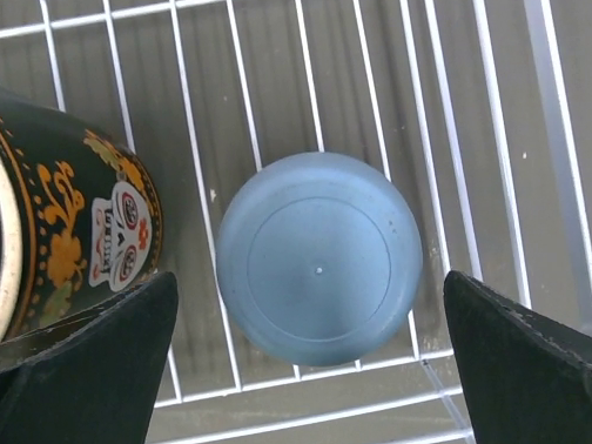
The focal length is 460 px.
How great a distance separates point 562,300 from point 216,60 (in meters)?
0.225

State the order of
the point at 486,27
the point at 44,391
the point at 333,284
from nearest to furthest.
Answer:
the point at 44,391 → the point at 333,284 → the point at 486,27

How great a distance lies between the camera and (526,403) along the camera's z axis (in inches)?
3.45

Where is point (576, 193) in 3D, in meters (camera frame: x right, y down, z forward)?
(0.152, -0.016, 0.240)

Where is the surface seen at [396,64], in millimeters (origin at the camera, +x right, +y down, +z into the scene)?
(54, -84, 242)

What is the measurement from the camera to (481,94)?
0.790ft

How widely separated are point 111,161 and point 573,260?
9.20 inches

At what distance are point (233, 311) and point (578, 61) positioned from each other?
0.763 feet

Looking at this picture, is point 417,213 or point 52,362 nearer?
point 52,362

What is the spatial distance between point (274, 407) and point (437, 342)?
94 mm

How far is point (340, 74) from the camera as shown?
0.243 m

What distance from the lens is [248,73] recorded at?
0.243m

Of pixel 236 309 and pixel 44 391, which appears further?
pixel 236 309

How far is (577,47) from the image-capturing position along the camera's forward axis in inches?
9.39

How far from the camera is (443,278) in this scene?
243 mm

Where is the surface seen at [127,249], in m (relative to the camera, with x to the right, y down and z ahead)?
(-0.064, 0.010, 0.178)

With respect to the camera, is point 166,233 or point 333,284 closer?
point 333,284

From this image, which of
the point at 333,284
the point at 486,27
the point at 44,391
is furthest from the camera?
the point at 486,27

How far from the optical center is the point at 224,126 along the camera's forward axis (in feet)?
0.800

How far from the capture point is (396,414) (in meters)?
0.246

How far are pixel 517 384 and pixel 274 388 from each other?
0.575 feet

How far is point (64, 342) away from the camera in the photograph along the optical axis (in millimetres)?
91

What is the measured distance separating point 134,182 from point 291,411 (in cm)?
14.5
